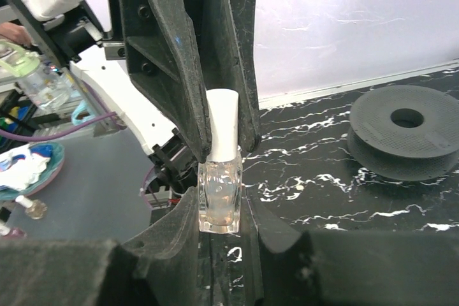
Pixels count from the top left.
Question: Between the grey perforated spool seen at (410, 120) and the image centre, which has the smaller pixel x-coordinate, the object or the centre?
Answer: The centre

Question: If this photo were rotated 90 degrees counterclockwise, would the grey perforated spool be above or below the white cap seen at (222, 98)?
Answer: Above

